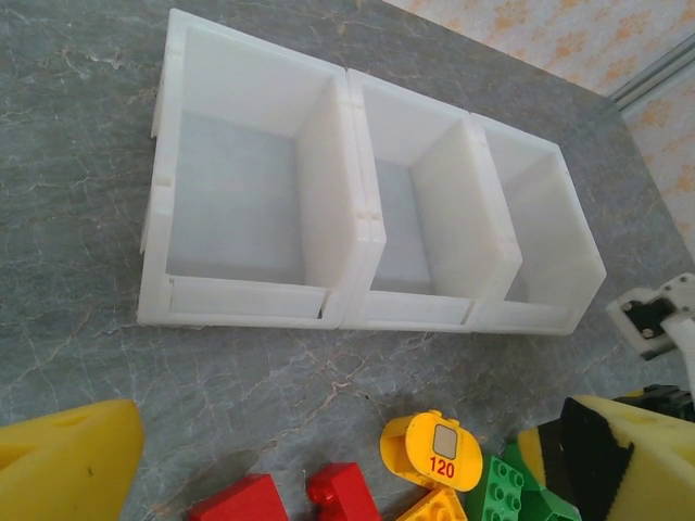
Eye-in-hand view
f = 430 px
If a robot used the green lego seen at (493,499)'s position as its estimate of where the red lego seen at (337,488) is, which way would that estimate be off in the image, left or right? -> right
Say someone nudges the green lego seen at (493,499) straight toward the middle of the picture. Would it slide left or right? -> left
